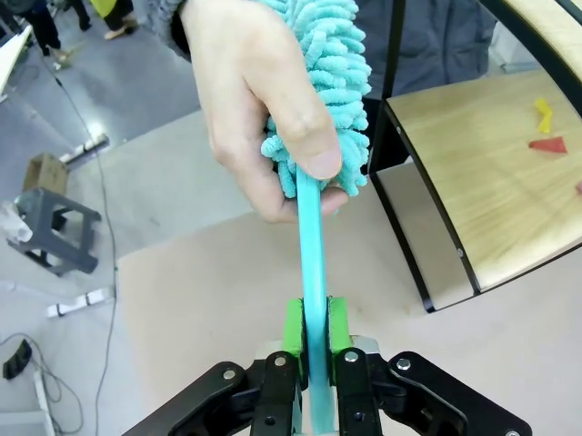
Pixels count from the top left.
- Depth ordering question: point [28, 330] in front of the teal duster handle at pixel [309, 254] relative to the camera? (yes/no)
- no
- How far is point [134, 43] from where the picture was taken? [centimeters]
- 208.0 centimeters
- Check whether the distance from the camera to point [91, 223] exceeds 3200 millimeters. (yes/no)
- no
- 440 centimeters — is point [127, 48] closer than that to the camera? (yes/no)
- yes
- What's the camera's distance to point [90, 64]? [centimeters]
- 210.4 centimeters
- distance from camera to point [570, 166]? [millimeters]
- 248 millimeters
